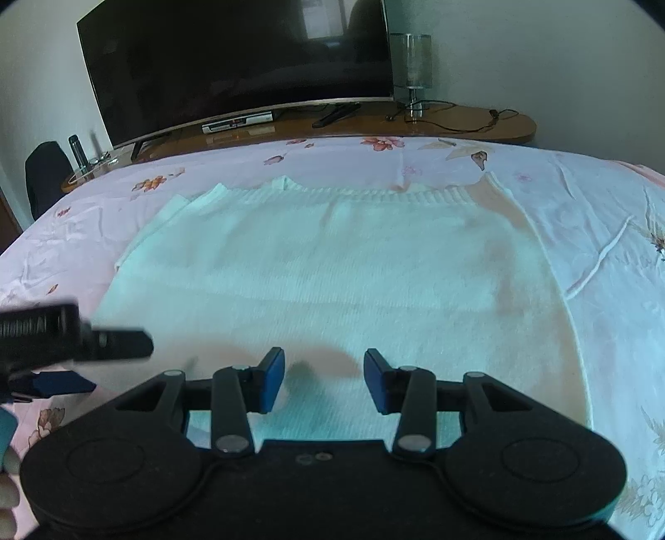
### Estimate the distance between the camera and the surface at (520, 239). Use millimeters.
220

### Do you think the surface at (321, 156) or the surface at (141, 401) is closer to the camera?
surface at (141, 401)

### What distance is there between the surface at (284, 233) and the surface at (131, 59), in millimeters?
1170

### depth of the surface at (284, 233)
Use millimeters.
278

